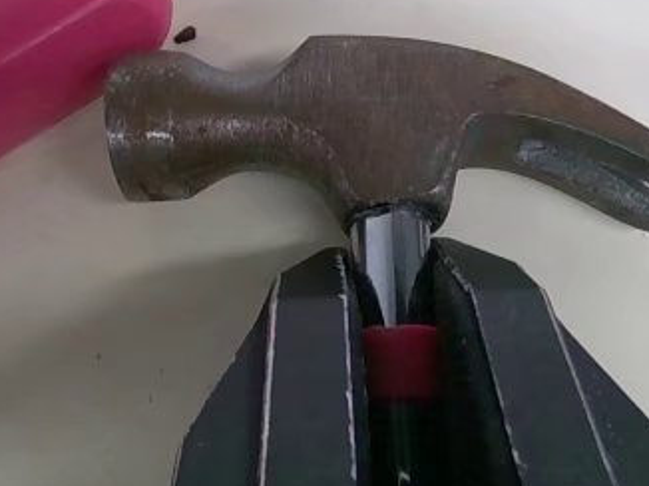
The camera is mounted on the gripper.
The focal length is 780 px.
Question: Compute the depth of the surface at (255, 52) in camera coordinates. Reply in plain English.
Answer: The picture puts the surface at (255, 52) at a depth of 11.4 cm.

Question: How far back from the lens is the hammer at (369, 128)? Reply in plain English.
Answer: Along the camera's viewing axis, the hammer at (369, 128) is 9.8 cm out.

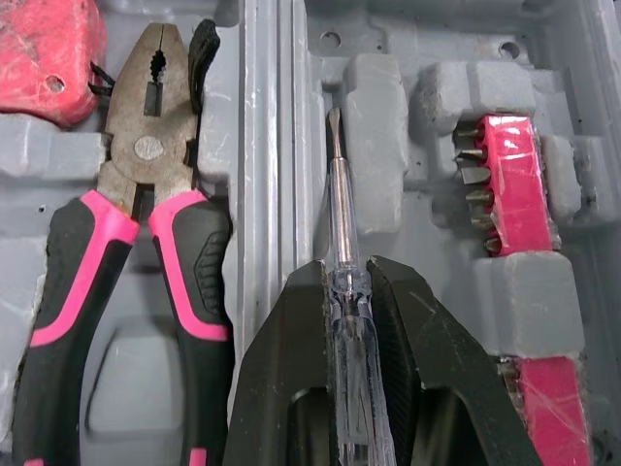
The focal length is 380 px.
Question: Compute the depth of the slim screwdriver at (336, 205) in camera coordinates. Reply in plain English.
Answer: The picture puts the slim screwdriver at (336, 205) at a depth of 11.1 cm.

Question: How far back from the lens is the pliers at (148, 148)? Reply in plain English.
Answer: Along the camera's viewing axis, the pliers at (148, 148) are 11.1 cm out.

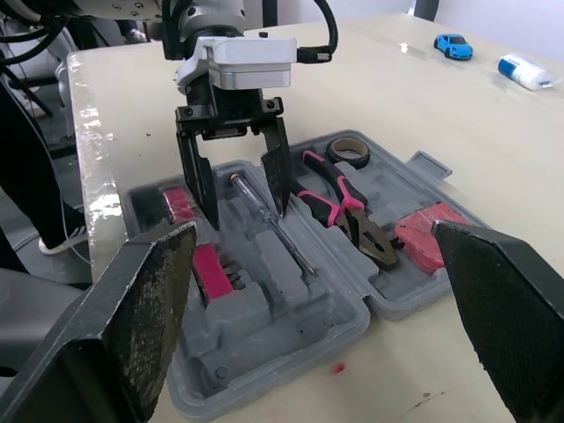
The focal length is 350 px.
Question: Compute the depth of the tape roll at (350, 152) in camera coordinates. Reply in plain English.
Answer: The picture puts the tape roll at (350, 152) at a depth of 35.7 cm.

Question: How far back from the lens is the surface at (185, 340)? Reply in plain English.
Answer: Along the camera's viewing axis, the surface at (185, 340) is 20.3 cm out.

